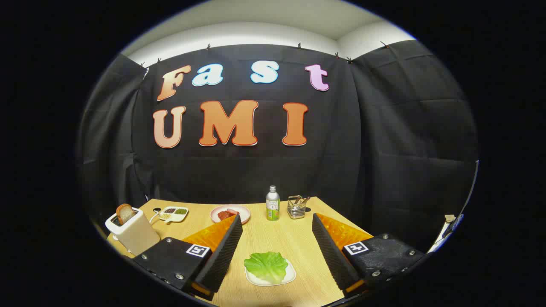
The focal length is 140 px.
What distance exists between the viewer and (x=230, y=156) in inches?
32.84

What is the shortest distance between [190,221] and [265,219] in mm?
386

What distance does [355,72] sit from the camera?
0.798 m

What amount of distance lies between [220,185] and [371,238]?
2.984 feet

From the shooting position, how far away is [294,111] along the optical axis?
83.8 centimetres

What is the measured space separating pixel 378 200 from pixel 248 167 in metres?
0.899

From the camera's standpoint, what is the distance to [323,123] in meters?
0.865

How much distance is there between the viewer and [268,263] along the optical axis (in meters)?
0.300

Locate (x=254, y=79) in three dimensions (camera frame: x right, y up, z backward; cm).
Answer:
(-15.1, 60.3, -77.0)

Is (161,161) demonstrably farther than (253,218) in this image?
Yes

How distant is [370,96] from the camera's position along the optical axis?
2.435 ft

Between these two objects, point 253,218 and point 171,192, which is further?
point 171,192

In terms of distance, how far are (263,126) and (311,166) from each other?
42.1 cm

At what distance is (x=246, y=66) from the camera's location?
0.747 m

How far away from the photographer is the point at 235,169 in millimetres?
849

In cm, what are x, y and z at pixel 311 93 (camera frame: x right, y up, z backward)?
(23.1, 51.2, -83.0)

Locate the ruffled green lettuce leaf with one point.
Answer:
[266, 265]

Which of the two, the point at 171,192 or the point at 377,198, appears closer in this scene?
the point at 377,198
